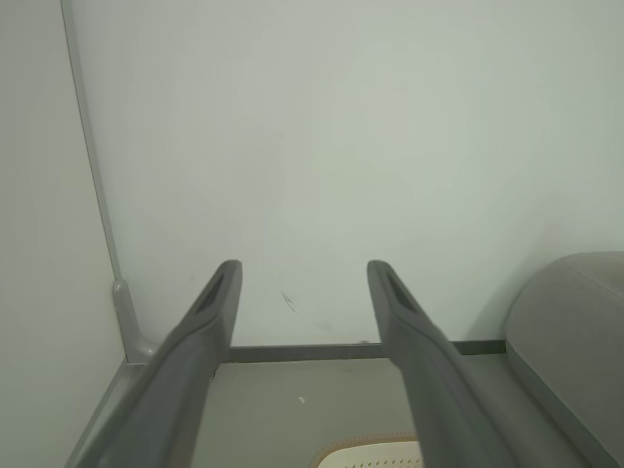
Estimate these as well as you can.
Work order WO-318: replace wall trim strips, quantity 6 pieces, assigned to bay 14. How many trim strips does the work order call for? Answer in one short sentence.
The work order calls for 6 pieces.
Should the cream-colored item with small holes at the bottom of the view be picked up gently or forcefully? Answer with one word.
Gently
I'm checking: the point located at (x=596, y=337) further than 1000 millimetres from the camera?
nope
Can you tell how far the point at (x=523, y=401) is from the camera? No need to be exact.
701 millimetres
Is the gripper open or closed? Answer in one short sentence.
The gripper is open.
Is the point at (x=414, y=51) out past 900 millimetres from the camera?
nope
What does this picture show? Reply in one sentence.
Two gray gripper fingers point toward a plain pale wall above a gray surface, with a rounded gray object on the right and part of a cream item with small holes at the bottom.
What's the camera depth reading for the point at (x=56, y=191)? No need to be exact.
437 millimetres
